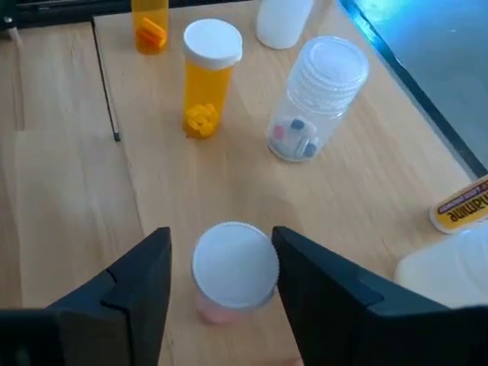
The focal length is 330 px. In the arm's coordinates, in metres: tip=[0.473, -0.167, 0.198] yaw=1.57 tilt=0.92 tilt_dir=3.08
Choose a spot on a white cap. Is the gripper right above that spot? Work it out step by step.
White cap: pixel (235, 266)
Where the gripper would land: (227, 238)
Gap right in the picture ≈ 0.000 m
Gap up in the picture ≈ -0.012 m
Picture right, in the arm's axes = (cos(yaw), sin(yaw)) = (cos(1.57), sin(1.57)) = (0.001, 1.000)
Picture up, in the arm's axes = (-sin(yaw), cos(yaw)) = (-1.000, 0.001)
Move = gap right · picture right + gap up · picture up = 0.000 · (0.001, 1.000) + (-0.012) · (-1.000, 0.001) = (0.012, 0.000) m
Target = tip + move = (0.473, -0.167) + (0.012, 0.000) = (0.485, -0.167) m
Length of the move = √(0.012² + 0.000²) = 0.012 m
Lined up (within 0.02 m)? 0.012 < 0.02, so yes
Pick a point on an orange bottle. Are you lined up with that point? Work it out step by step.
Orange bottle: pixel (207, 75)
Where the gripper would land: (227, 238)
Gap right in the picture ≈ -0.005 m
Gap up in the picture ≈ 0.079 m
Picture right, in the arm's axes = (cos(yaw), sin(yaw)) = (cos(1.57), sin(1.57)) = (0.001, 1.000)
Picture up, in the arm's axes = (-sin(yaw), cos(yaw)) = (-1.000, 0.001)
Move = gap right · picture right + gap up · picture up = -0.005 · (0.001, 1.000) + 0.079 · (-1.000, 0.001) = (-0.079, -0.005) m
Target = tip + move = (0.473, -0.167) + (-0.079, -0.005) = (0.394, -0.172) m
Length of the move = √((-0.079)² + (-0.005)²) = 0.079 m
Lined up (within 0.02 m)? 0.079 ≥ 0.02, so no
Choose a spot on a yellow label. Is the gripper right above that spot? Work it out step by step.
Yellow label: pixel (474, 203)
Where the gripper would land: (227, 238)
Gap right in the picture ≈ 0.127 m
Gap up in the picture ≈ 0.033 m
Picture right, in the arm's axes = (cos(yaw), sin(yaw)) = (cos(1.57), sin(1.57)) = (0.001, 1.000)
Picture up, in the arm's axes = (-sin(yaw), cos(yaw)) = (-1.000, 0.001)
Move = gap right · picture right + gap up · picture up = 0.127 · (0.001, 1.000) + 0.033 · (-1.000, 0.001) = (-0.033, 0.127) m
Target = tip + move = (0.473, -0.167) + (-0.033, 0.127) = (0.440, -0.040) m
Length of the move = √((-0.033)² + 0.127²) = 0.131 m
Lined up (within 0.02 m)? 0.131 ≥ 0.02, so no
